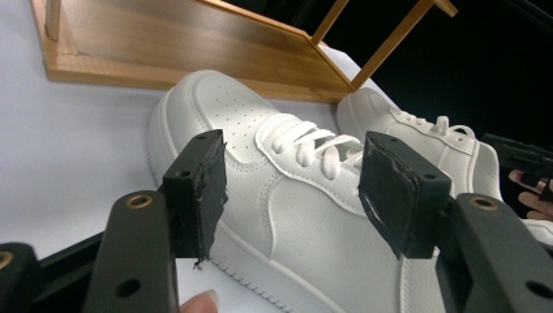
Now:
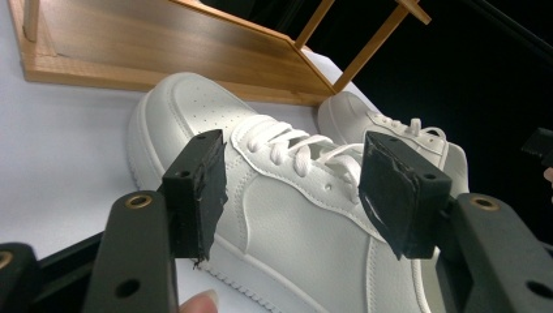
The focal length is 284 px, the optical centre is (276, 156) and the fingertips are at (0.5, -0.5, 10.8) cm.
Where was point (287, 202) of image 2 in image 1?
[315, 207]
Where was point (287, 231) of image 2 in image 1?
[314, 236]
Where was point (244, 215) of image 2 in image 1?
[269, 220]
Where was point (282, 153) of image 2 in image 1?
[309, 154]
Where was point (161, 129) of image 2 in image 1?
[182, 129]
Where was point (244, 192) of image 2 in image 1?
[269, 195]
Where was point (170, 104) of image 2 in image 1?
[191, 103]
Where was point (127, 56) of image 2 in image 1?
[146, 54]
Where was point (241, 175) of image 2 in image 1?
[266, 178]
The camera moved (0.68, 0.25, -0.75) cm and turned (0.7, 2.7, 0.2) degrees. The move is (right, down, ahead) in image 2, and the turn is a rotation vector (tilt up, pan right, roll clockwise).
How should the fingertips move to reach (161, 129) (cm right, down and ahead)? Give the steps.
In image 1: (182, 129)
Lens distortion: small
Without the rotation = (182, 129) rotated by (-0.7, -2.7, -0.2) degrees = (167, 132)
Disparity in x = 167 - 161 = 6 px, too small to triangulate
Depth ~ 18.0 cm
Right of the camera = (x - centre x) * depth / focal length = (161 - 276) * 18.0 / 284 = -7.3 cm
Down from the camera = (y - centre y) * depth / focal length = (129 - 156) * 18.0 / 284 = -1.7 cm
From the fingertips = (right, down, depth) - fingertips = (-7.3, -1.7, 18.0) - (0.5, -0.5, 10.8) = (-7.8, -1.2, 7.2) cm
If I closed now, would that point be between the fingertips? no
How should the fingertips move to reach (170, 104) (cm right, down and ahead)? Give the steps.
In image 1: (191, 103)
Lens distortion: small
Without the rotation = (191, 103) rotated by (-0.7, -2.7, -0.2) degrees = (176, 106)
Disparity in x = 176 - 170 = 6 px, too small to triangulate
Depth ~ 18.6 cm
Right of the camera = (x - centre x) * depth / focal length = (170 - 276) * 18.6 / 284 = -6.9 cm
Down from the camera = (y - centre y) * depth / focal length = (104 - 156) * 18.6 / 284 = -3.4 cm
From the fingertips = (right, down, depth) - fingertips = (-6.9, -3.4, 18.6) - (0.5, -0.5, 10.8) = (-7.4, -2.9, 7.8) cm
If I closed now, would that point be between the fingertips? no
